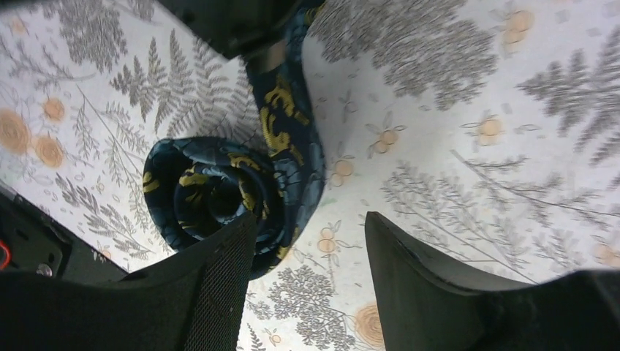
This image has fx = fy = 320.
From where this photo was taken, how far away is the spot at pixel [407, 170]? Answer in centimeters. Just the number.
21.0
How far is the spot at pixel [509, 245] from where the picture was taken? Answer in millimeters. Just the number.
208
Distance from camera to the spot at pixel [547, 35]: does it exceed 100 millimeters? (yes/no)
yes
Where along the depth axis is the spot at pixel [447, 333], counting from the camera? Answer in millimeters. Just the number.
61
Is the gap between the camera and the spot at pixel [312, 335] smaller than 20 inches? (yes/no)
yes
